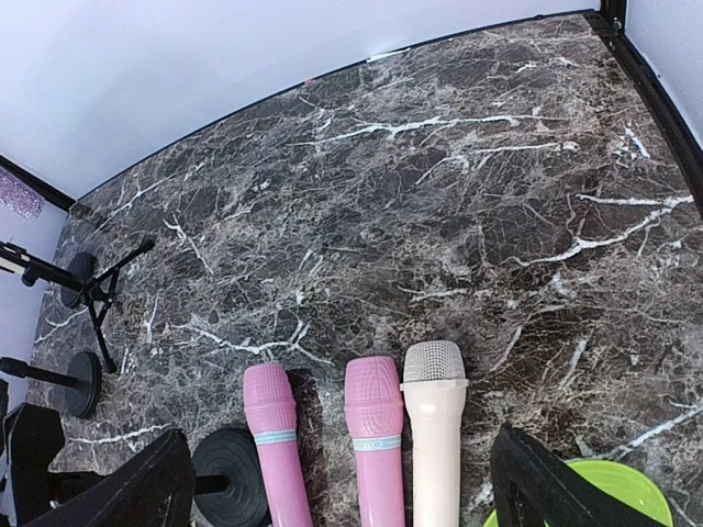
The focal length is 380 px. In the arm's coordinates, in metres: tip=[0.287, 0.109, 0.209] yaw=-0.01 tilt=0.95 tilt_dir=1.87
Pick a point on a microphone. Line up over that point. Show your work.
Microphone: at (371, 384)
Spot straight below the gripper: (441, 436)
Gap right in the image ≈ -0.047 m
Gap up in the image ≈ 0.041 m
Image right, in the arm's axes = (cos(yaw), sin(yaw)) = (cos(-0.01), sin(-0.01)) = (1.000, -0.010)
Image up, in the arm's axes = (-sin(yaw), cos(yaw)) = (0.010, 1.000)
Move = gap right × image right + gap up × image up = -0.047 × (1.000, -0.010) + 0.041 × (0.010, 1.000) = (-0.047, 0.041) m
Goal = tip + move = (0.287, 0.109) + (-0.047, 0.041) = (0.240, 0.150) m
Length of the move = √((-0.047)² + 0.041²) = 0.062 m
Lined up already (within 0.02 m)? 0.062 ≥ 0.02, so no
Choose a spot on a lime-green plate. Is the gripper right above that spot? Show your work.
Lime-green plate: at (618, 480)
Spot straight below the gripper: (441, 436)
Gap right in the image ≈ 0.126 m
Gap up in the image ≈ -0.052 m
Image right, in the arm's axes = (cos(yaw), sin(yaw)) = (cos(-0.01), sin(-0.01)) = (1.000, -0.010)
Image up, in the arm's axes = (-sin(yaw), cos(yaw)) = (0.010, 1.000)
Move = gap right × image right + gap up × image up = 0.126 × (1.000, -0.010) + (-0.052) × (0.010, 1.000) = (0.125, -0.053) m
Goal = tip + move = (0.287, 0.109) + (0.125, -0.053) = (0.412, 0.056) m
Length of the move = √(0.125² + (-0.053)²) = 0.136 m
Lined up (within 0.02 m)? 0.136 ≥ 0.02, so no
